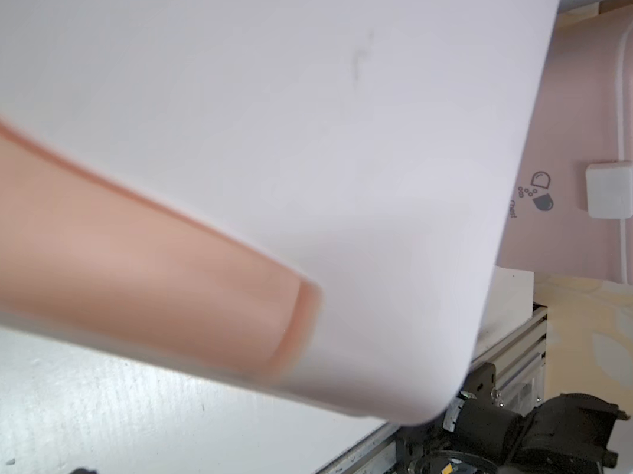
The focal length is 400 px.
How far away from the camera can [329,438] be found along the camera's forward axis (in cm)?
29.9

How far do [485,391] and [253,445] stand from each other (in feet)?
1.074

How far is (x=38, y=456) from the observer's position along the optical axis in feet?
0.541

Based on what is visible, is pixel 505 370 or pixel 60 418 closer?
pixel 60 418

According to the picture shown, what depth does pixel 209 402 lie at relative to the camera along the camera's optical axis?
0.224 m

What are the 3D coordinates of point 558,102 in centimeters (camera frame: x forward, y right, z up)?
(34.7, 20.0, 10.3)

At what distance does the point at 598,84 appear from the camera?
12.72 inches

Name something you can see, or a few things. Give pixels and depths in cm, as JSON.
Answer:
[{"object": "pink kit", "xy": [604, 128], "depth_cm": 33.3}]

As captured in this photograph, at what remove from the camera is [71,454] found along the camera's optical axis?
0.174 metres

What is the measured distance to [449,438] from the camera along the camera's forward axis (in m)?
0.396

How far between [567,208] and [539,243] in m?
0.048

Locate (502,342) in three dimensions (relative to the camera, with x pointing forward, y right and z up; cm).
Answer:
(52.1, 24.1, -13.1)

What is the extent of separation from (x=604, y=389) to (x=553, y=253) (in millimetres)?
333

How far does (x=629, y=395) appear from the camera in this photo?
0.579m

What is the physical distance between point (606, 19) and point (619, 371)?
1.541 feet

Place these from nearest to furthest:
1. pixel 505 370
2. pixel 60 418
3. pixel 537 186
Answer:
pixel 60 418, pixel 537 186, pixel 505 370

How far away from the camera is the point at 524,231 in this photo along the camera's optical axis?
1.390ft
